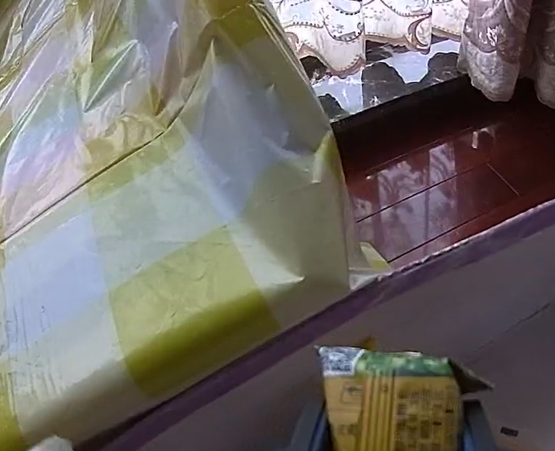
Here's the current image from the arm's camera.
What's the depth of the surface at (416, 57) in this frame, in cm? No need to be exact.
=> Approximately 115 centimeters.
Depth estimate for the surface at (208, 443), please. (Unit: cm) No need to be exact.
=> 20 centimeters or so.
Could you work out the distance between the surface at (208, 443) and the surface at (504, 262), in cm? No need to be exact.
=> I get 16 centimeters.
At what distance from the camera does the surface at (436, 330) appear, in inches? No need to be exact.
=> Roughly 9 inches.
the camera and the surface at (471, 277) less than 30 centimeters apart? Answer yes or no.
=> yes
